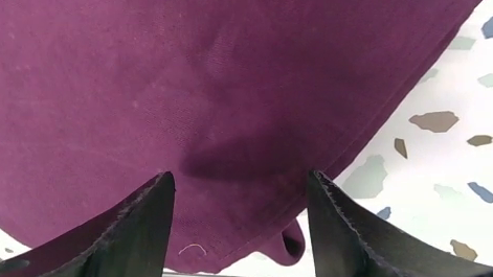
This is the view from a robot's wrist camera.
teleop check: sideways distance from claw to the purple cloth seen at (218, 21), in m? left by 0.006
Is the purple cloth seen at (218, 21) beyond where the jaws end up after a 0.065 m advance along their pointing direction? No
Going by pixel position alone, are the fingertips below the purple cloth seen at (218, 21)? Yes
